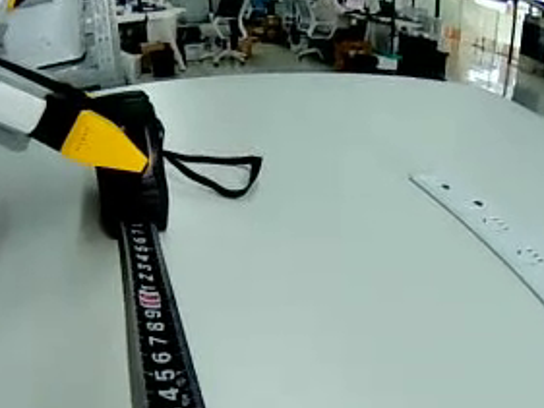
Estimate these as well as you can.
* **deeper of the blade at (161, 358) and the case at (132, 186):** case
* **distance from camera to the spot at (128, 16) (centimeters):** 381.2
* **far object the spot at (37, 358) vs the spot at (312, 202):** spot at (312, 202)
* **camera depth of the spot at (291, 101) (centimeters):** 56.2
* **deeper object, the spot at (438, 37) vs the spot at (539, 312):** spot at (438, 37)
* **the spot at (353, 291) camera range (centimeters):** 22.4
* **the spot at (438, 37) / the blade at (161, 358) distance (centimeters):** 601.7
